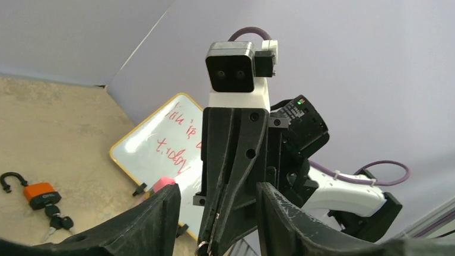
If every pixel's x were replaced by width minus x, which side would the key at (56,220) land on, right or left?
Right
Should the gripper head left in the camera's view if it wants to get sideways closer to the key at (56,220)?
Yes
